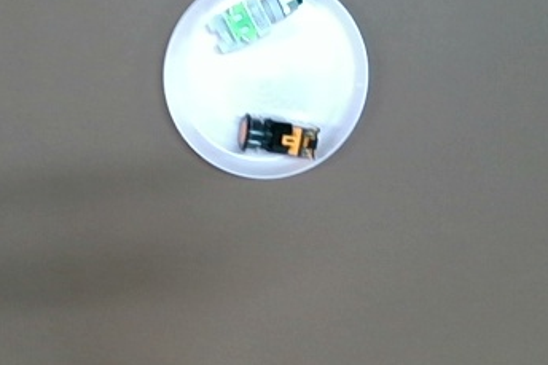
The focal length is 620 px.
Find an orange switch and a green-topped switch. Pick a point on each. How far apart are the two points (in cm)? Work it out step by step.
Orange switch: at (279, 137), depth ≈ 55.1 cm
Green-topped switch: at (254, 18), depth ≈ 53.7 cm
Difference in the image plane ≈ 10.6 cm
Depth difference = 55.1 - 53.7 = 1.4 cm
Straight-line distance = sqrt(difference in the image plane^2 + depth difference^2) = sqrt(10.6^2 + 1.4^2) = 10.7 cm
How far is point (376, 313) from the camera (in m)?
0.62
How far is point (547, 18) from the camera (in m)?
0.56
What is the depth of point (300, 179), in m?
0.59
